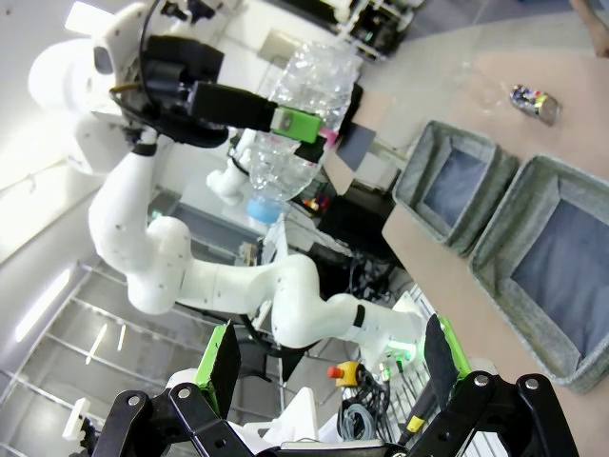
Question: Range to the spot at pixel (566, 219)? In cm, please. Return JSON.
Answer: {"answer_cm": 42.1}

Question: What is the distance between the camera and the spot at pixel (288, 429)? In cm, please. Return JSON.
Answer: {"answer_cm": 101.3}

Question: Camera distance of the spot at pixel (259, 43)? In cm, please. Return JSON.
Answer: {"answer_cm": 495.7}

